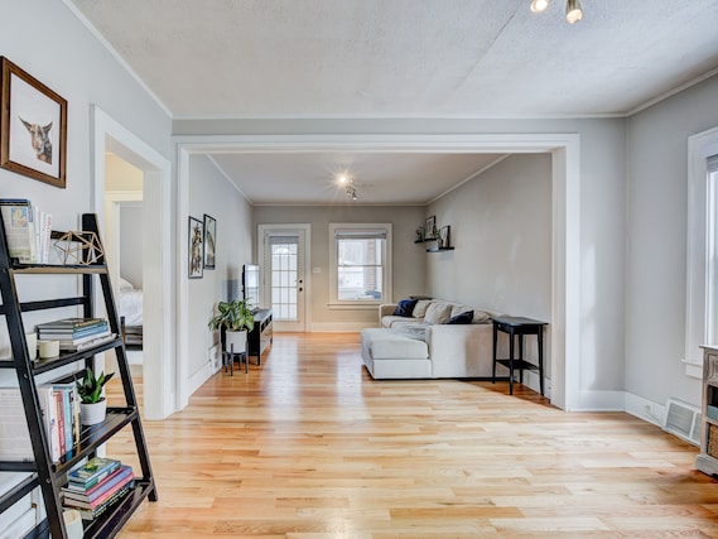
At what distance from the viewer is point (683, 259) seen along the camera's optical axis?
283 cm

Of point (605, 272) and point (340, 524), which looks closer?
point (340, 524)

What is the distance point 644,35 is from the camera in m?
2.19

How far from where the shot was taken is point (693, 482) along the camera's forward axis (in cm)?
226

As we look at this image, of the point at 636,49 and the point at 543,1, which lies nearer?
the point at 543,1

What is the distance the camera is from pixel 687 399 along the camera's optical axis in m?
2.82

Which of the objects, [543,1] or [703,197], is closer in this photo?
[543,1]

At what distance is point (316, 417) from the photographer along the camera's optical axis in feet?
10.6

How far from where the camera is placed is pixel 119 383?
409cm

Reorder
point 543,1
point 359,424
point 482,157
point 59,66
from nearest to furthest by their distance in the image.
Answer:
point 543,1
point 59,66
point 359,424
point 482,157

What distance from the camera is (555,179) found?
3.43 meters

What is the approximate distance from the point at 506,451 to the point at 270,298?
6.02 meters

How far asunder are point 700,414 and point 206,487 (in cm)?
316

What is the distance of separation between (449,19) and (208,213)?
10.9 feet

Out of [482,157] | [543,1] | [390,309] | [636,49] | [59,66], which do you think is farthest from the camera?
[390,309]

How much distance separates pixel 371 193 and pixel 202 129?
3811 mm

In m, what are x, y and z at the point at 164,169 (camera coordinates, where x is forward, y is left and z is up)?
(3.16, 1.61, 0.82)

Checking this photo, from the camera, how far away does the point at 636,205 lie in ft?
10.6

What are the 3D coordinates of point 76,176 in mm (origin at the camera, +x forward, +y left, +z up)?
(1979, 1465, 483)

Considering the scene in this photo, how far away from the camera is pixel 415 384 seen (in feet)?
13.8

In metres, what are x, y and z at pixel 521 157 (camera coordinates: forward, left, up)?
(4.17, -1.74, 1.21)

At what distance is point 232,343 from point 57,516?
3.32 m

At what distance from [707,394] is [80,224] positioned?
3.70 m
